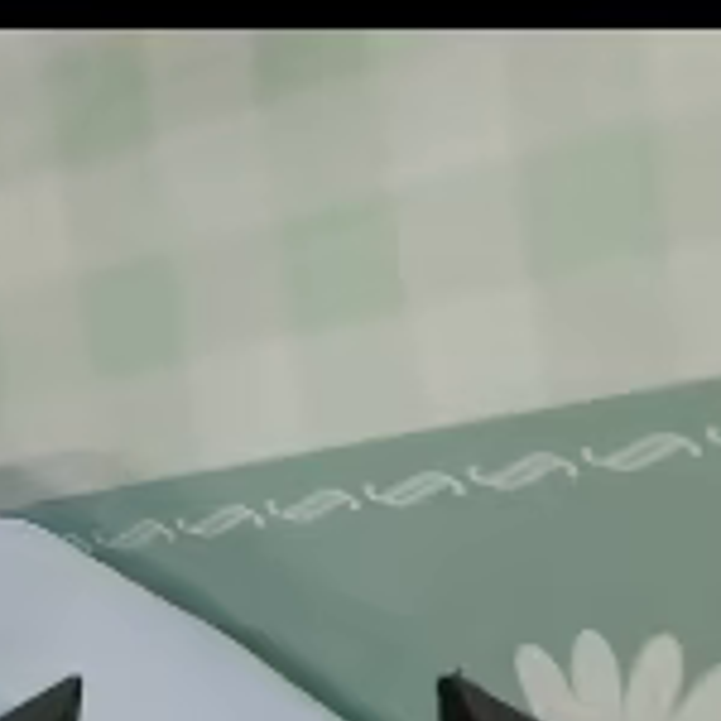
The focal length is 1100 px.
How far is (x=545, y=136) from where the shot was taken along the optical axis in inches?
13.60

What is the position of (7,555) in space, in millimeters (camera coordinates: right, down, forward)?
(-133, 73, 402)

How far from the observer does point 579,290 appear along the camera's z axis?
34.1 cm

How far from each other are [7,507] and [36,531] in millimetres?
16

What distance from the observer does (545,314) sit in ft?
1.13

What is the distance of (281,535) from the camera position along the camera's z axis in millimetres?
370

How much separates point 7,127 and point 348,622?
0.22 meters

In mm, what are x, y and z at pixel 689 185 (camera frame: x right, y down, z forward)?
(93, -49, 333)

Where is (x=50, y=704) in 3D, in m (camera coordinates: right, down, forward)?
(-0.050, 0.055, 0.168)

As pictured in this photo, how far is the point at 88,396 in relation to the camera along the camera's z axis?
39.4cm

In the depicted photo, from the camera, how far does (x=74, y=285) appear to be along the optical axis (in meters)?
0.40

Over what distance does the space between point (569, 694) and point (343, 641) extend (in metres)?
0.07

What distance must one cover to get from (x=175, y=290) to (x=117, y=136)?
0.191 feet

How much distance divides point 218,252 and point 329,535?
103mm

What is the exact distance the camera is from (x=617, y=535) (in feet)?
1.10

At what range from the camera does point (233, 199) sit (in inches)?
14.84

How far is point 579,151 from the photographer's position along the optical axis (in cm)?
34.3

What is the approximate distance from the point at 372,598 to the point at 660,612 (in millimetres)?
89
